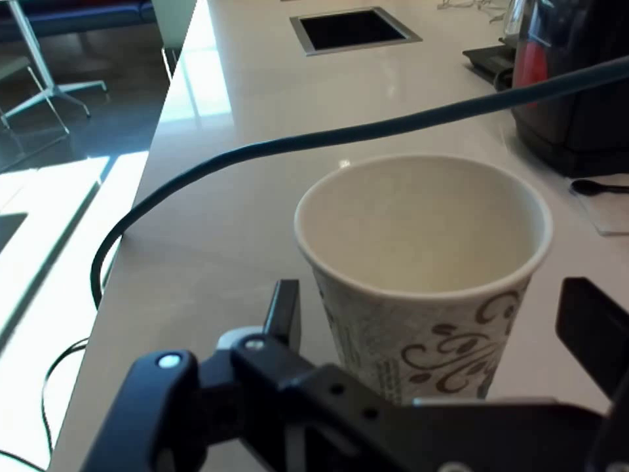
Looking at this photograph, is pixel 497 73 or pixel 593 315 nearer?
pixel 593 315

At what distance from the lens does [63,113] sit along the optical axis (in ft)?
8.958

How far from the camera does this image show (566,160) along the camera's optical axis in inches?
14.50

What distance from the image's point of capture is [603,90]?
32.8 centimetres

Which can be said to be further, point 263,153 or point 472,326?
point 263,153

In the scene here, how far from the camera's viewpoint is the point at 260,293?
0.308m

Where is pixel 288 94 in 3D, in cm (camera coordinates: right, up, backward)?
(-3.1, 17.5, -60.0)

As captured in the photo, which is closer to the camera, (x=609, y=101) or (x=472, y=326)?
(x=472, y=326)

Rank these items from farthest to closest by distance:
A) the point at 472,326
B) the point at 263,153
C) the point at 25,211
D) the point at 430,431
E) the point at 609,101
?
the point at 25,211
the point at 609,101
the point at 263,153
the point at 472,326
the point at 430,431

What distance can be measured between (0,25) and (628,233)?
3560mm

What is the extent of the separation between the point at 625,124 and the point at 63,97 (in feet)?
9.754

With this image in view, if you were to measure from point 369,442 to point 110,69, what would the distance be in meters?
3.682

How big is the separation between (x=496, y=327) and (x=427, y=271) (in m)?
0.056

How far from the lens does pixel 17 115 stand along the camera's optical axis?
276.9 cm

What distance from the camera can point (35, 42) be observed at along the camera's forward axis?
266.3 centimetres

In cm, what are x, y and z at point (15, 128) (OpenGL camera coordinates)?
(-157.3, 56.9, -263.8)

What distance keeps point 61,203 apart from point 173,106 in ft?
5.096

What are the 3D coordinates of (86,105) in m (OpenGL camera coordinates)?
(-1.280, 0.736, -2.790)

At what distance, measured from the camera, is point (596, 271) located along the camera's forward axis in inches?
11.34

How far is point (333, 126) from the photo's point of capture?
19.98 inches

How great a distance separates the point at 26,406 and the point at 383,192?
128.9 centimetres

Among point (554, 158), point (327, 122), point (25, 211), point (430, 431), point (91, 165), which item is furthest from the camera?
point (91, 165)

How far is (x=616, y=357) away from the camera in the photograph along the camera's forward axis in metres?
0.123
